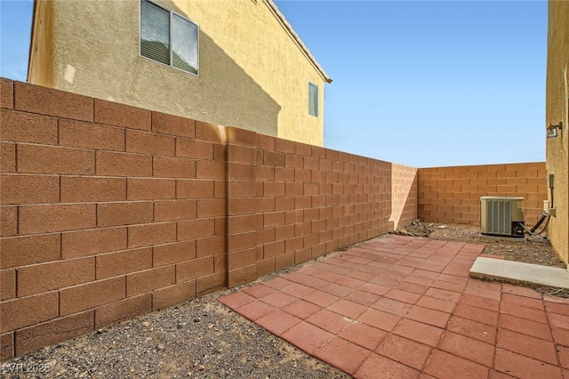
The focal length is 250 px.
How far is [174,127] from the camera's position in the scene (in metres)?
2.36

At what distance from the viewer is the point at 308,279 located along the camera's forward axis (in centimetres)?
308

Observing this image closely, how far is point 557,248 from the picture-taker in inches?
161

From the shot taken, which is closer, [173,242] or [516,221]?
[173,242]

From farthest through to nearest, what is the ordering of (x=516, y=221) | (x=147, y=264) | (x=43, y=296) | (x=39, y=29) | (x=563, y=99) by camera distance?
(x=516, y=221), (x=39, y=29), (x=563, y=99), (x=147, y=264), (x=43, y=296)

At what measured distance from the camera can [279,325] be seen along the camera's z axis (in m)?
2.05

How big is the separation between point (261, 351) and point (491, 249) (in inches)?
198

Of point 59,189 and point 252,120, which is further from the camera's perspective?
point 252,120

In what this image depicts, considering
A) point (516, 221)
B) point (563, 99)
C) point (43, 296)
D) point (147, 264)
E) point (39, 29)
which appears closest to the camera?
point (43, 296)

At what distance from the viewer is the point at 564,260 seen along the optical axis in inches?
141

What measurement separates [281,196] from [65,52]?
3682 mm

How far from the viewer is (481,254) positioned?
14.3 feet

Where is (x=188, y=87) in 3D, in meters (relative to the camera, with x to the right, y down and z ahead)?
(-1.97, -2.09, 5.12)

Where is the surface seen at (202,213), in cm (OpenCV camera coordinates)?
(-85, 24, 256)

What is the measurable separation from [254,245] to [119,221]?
1445mm

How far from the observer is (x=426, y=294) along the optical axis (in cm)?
263

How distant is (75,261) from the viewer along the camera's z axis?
1790 millimetres

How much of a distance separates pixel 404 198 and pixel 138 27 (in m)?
7.52

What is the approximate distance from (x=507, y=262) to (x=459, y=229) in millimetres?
3926

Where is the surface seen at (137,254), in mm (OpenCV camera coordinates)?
(-1241, 551, 2102)

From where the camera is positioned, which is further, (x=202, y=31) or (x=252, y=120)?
(x=252, y=120)

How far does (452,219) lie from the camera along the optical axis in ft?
25.7

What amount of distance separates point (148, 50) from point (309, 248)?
4.55 metres
